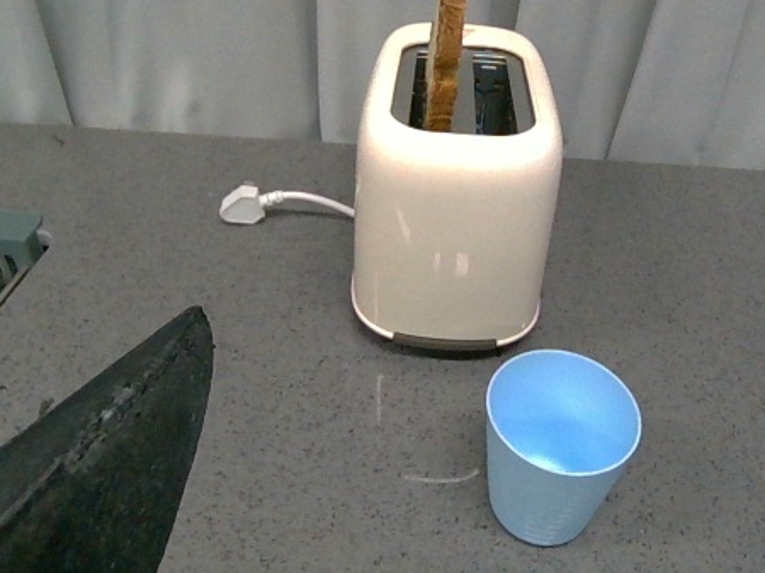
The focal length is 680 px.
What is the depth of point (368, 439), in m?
0.42
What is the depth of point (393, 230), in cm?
42.5
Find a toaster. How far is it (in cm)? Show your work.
Pixel: (459, 206)
Endpoints: (356, 181), (556, 192)
Size in the image = √((556 - 356)² + (192 - 181)²) = 200 px
Actual size ≈ 12.6 cm
Depth = focal length × actual size / size in the image = 680 × 12.6 / 200 = 42.8 cm
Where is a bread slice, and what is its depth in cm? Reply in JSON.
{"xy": [449, 48], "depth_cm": 39.3}
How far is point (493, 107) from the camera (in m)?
0.53
